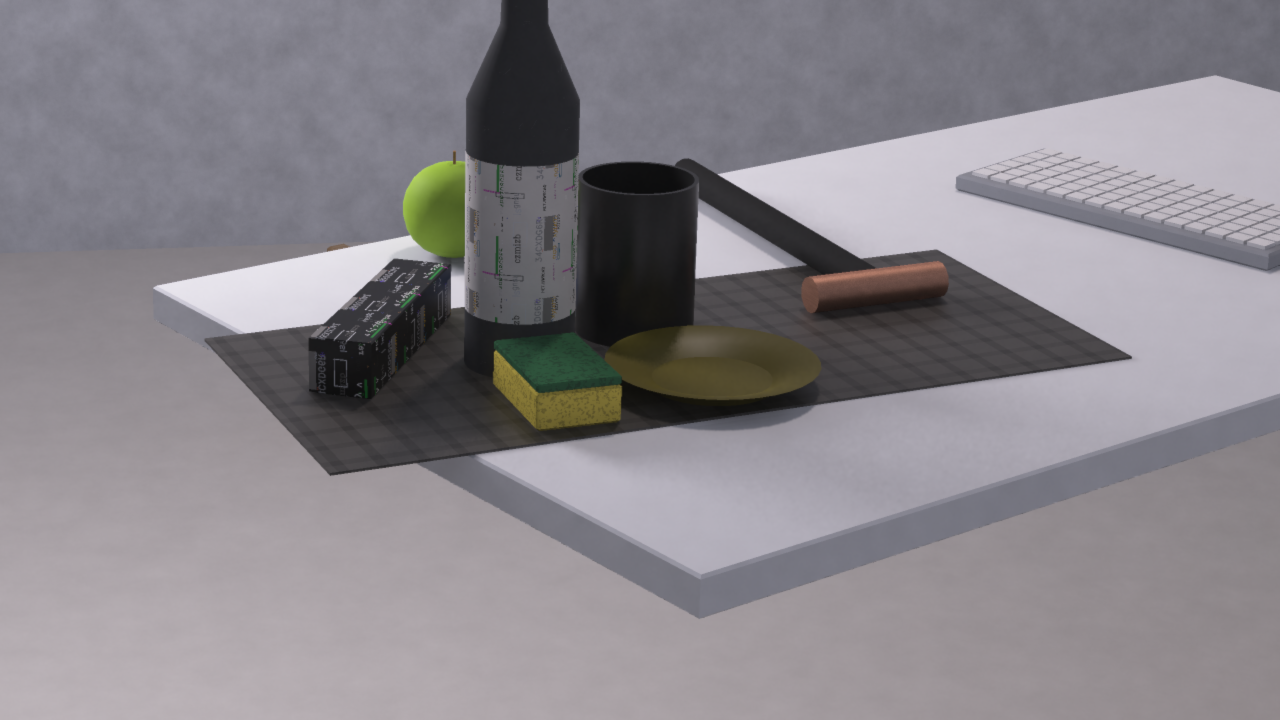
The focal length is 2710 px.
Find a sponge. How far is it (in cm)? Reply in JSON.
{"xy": [557, 381], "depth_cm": 174.5}
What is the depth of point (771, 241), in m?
2.130
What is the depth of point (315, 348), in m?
1.792
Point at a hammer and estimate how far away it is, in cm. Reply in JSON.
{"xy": [821, 254], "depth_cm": 205.6}
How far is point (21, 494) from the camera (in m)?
3.708
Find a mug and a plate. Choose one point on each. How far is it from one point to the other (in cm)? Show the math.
Mug: at (635, 249), depth ≈ 187.8 cm
Plate: at (713, 364), depth ≈ 186.7 cm
Offset across the image ≈ 9.6 cm
Depth offset = 187.8 − 186.7 = 1.1 cm
Distance = √(offset across the image² + depth offset²) = √(9.6² + 1.1²) = 9.7 cm
